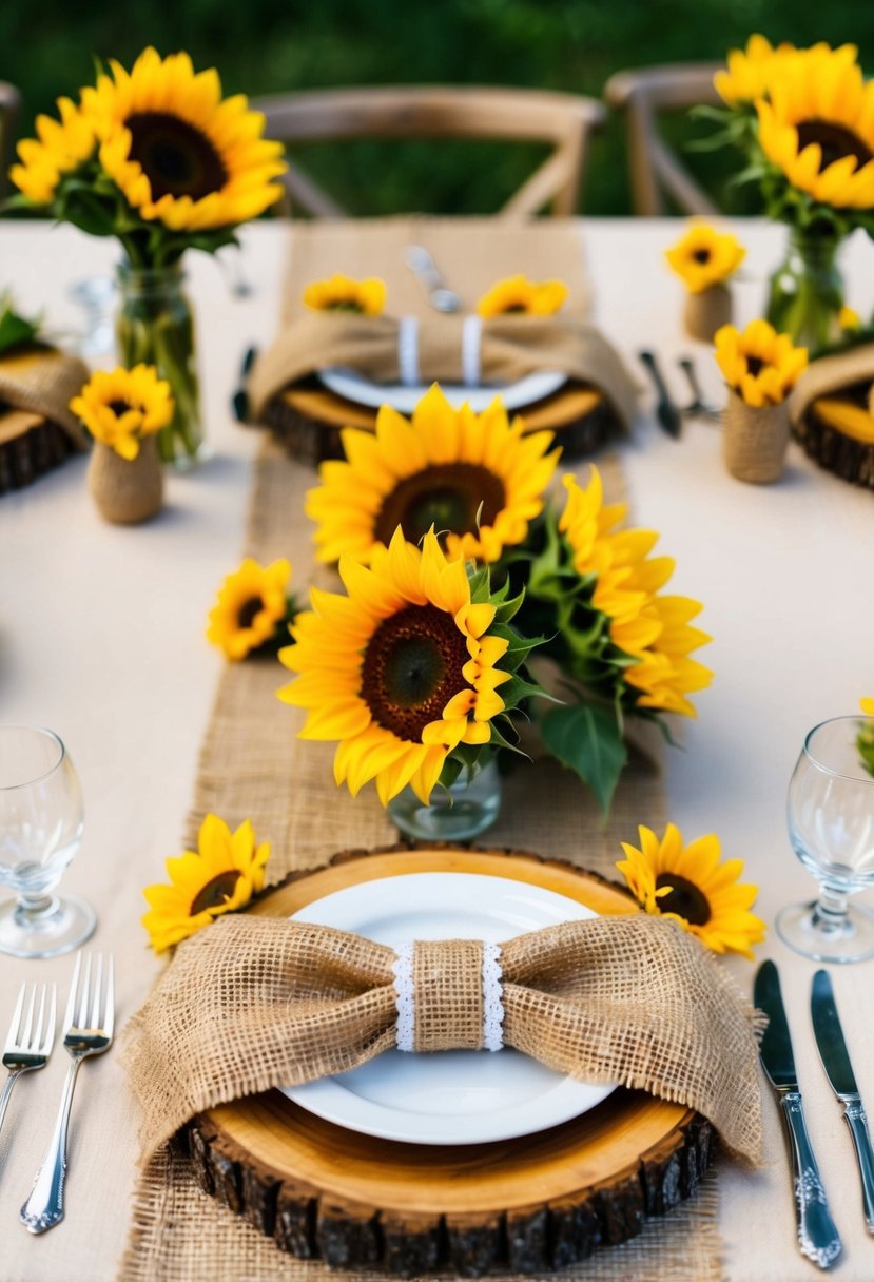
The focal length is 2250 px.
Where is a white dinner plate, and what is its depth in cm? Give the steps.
Position in the image: (445, 1075)
Edge pixels: (438, 873), (455, 1143)
Size in pixels = √((455 − 438)² + (1143 − 873)²) = 271 px
Real size ≈ 16.0 cm
Distance from the camera = focal length × real size ÷ size in pixels = 2250 × 16.0 ÷ 271 = 132.8 cm
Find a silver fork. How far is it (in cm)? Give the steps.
Position in the image: (78, 1048)
Edge pixels: (37, 1232), (101, 953)
Size in pixels = √((101 − 37)² + (1232 − 953)²) = 286 px
Real size ≈ 17.1 cm
Distance from the camera = focal length × real size ÷ size in pixels = 2250 × 17.1 ÷ 286 = 134.5 cm
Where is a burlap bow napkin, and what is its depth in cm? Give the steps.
Position in the image: (355, 1002)
Edge pixels: (135, 1016), (750, 1016)
Size in pixels = 750 − 135 = 615 px
Real size ≈ 36.4 cm
Distance from the camera = focal length × real size ÷ size in pixels = 2250 × 36.4 ÷ 615 = 133.2 cm
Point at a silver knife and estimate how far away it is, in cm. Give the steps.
Position in the image: (795, 1126)
Edge pixels: (761, 965), (826, 1267)
Size in pixels = √((826 − 761)² + (1267 − 965)²) = 309 px
Real size ≈ 18.4 cm
Distance from the camera = focal length × real size ÷ size in pixels = 2250 × 18.4 ÷ 309 = 134.0 cm
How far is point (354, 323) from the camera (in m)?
2.086
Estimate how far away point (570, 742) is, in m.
1.587
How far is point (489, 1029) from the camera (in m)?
1.334
